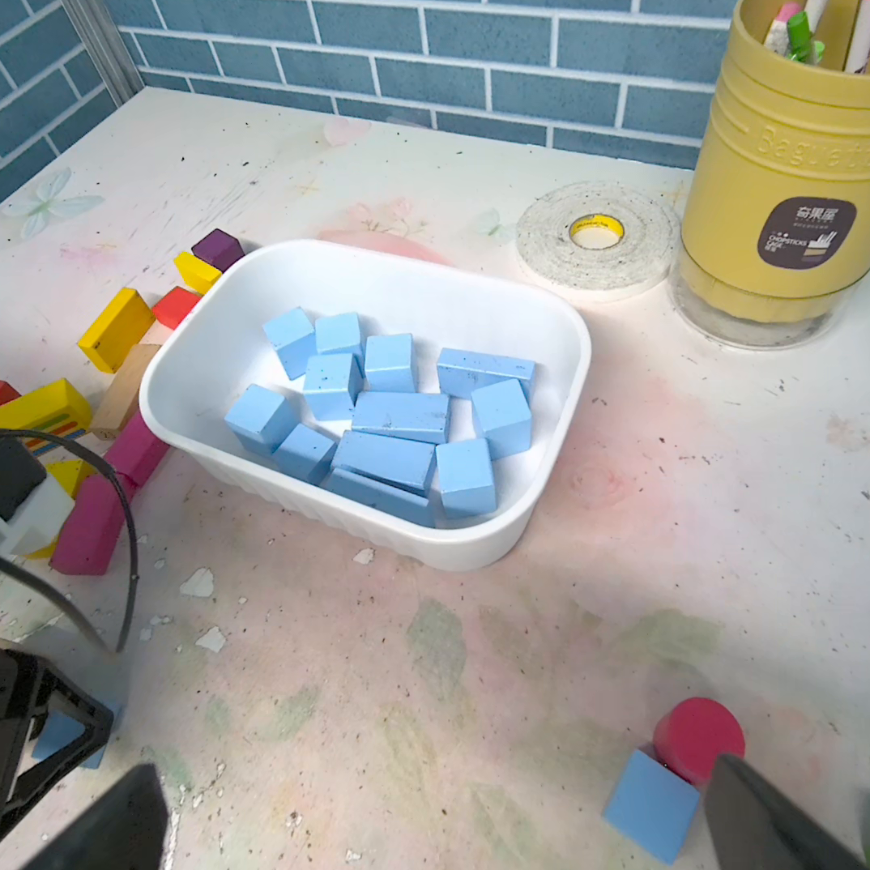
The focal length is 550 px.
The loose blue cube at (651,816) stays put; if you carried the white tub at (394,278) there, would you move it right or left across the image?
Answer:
Right
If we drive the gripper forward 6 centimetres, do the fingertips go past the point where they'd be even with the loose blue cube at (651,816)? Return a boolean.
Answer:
False
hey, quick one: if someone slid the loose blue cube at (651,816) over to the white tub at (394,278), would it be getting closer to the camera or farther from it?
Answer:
Farther
